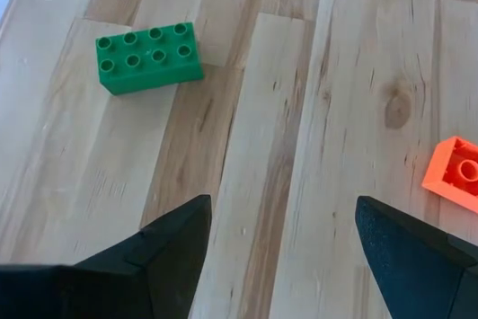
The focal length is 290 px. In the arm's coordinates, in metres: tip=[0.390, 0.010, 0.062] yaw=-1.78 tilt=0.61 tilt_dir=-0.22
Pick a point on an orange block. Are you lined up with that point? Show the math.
Orange block: pixel (473, 176)
Spot straight below the gripper: (277, 222)
Error right in the picture ≈ 0.114 m
Error up in the picture ≈ 0.025 m
Picture right, in the arm's axes = (cos(yaw), sin(yaw)) = (cos(-1.78), sin(-1.78)) = (-0.208, -0.978)
Picture up, in the arm's axes = (-sin(yaw), cos(yaw)) = (0.978, -0.208)
Move = error right * picture right + error up * picture up = 0.114 * (-0.208, -0.978) + 0.025 * (0.978, -0.208) = (0.001, -0.117) m
Goal = tip + move = (0.390, 0.010) + (0.001, -0.117) = (0.391, -0.107) m
Length of the move = sqrt(0.001^2 + (-0.117)^2) = 0.117 m
Lined up (within 0.02 m)? 0.117 >= 0.02, so no
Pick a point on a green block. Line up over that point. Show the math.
Green block: pixel (147, 58)
Spot straight below the gripper: (277, 222)
Error right in the picture ≈ -0.084 m
Error up in the picture ≈ 0.100 m
Picture right, in the arm's axes = (cos(yaw), sin(yaw)) = (cos(-1.78), sin(-1.78)) = (-0.208, -0.978)
Picture up, in the arm's axes = (-sin(yaw), cos(yaw)) = (0.978, -0.208)
Move = error right * picture right + error up * picture up = -0.084 * (-0.208, -0.978) + 0.100 * (0.978, -0.208) = (0.115, 0.061) m
Goal = tip + move = (0.390, 0.010) + (0.115, 0.061) = (0.505, 0.071) m
Length of the move = sqrt(0.115^2 + 0.061^2) = 0.130 m
Already lined up (within 0.02 m)? 0.130 >= 0.02, so no
